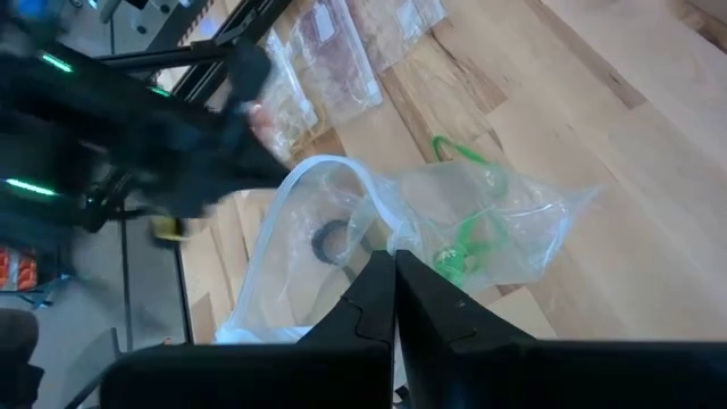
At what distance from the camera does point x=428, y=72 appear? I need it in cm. 35.2 cm
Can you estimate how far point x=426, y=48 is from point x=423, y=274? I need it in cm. 32.3 cm
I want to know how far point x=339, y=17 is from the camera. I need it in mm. 413 mm
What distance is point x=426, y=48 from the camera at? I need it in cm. 35.8 cm
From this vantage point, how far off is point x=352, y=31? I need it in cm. 40.2 cm
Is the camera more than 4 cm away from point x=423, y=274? Yes
